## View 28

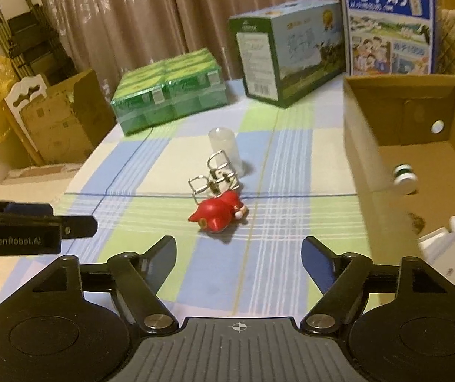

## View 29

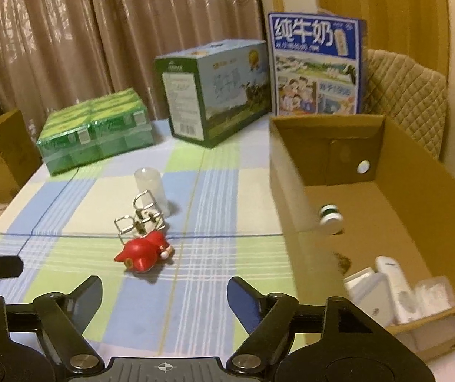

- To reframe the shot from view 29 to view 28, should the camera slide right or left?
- left
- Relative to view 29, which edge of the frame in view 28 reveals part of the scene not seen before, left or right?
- left
